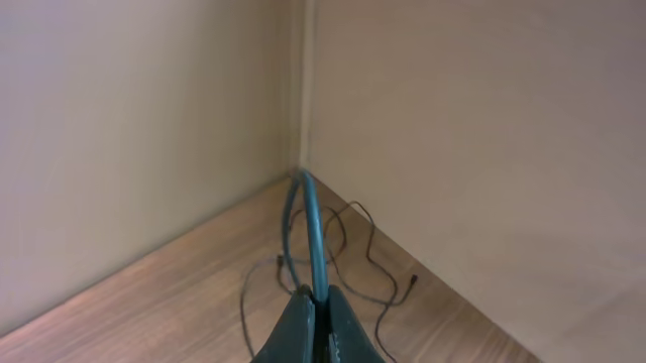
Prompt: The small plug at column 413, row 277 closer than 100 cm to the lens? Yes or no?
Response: Yes.

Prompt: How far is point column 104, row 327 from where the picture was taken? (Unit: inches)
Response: About 23.2 in.

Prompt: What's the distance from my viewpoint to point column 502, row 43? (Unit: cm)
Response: About 41.4 cm.

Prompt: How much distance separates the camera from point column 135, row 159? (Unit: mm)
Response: About 569 mm.

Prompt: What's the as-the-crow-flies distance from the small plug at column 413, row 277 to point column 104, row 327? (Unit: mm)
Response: About 603 mm.

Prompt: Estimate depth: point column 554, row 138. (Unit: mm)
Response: About 414 mm.

